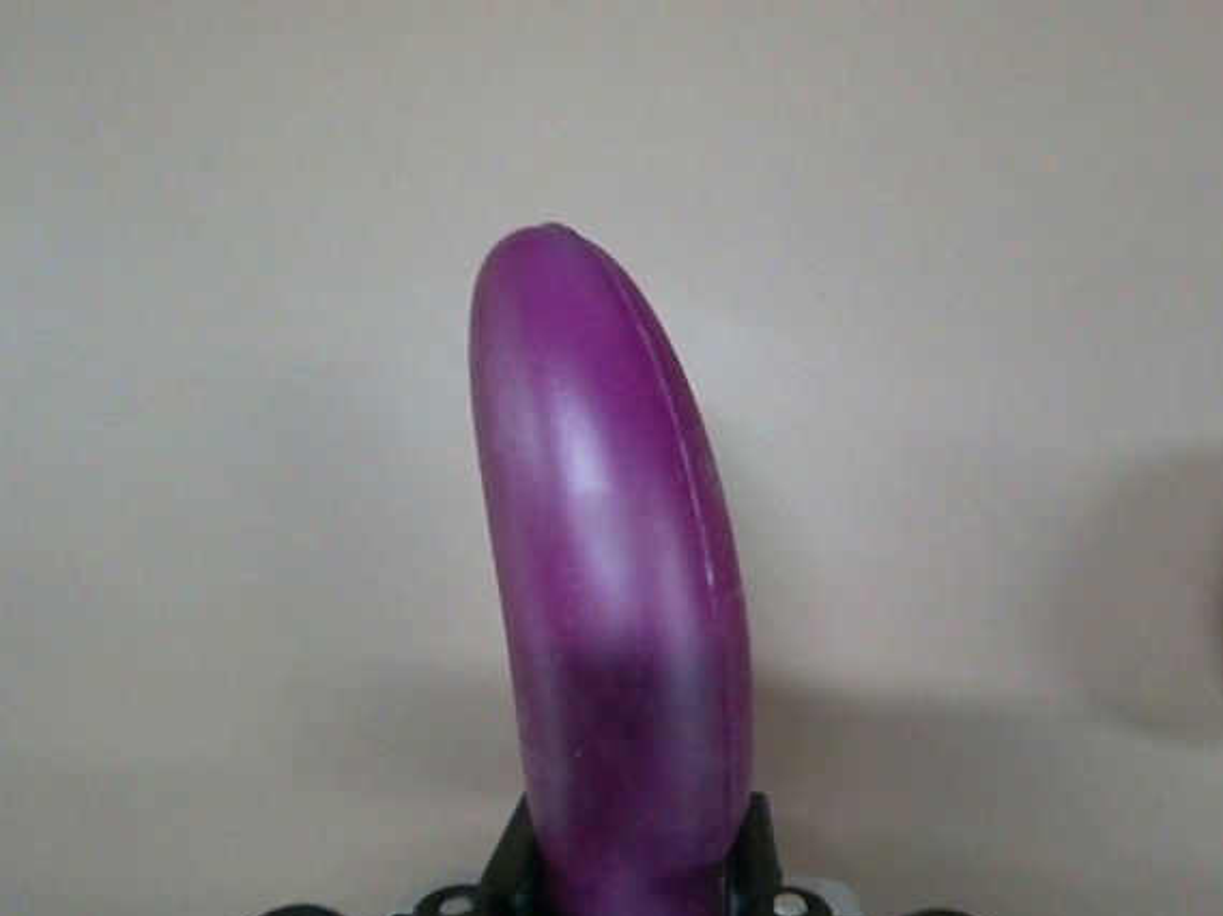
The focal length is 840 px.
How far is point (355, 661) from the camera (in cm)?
22.4
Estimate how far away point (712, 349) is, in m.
0.225
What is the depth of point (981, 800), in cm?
22.0
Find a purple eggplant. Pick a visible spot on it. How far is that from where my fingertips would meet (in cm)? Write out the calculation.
Where the fingertips would meet: at (642, 840), depth: about 16.4 cm
Purple eggplant: at (617, 575), depth: about 11.0 cm
Forward = object depth - fingertip depth = 11.0 - 16.4 = -5.4 cm
Right of the fingertips: about 0.0 cm
Down from the fingertips: about -5.6 cm
Distance = sqrt(forward^2 + right^2 + down^2) = sqrt((-5.4)^2 + 0.0^2 + (-5.6)^2) = 7.8 cm
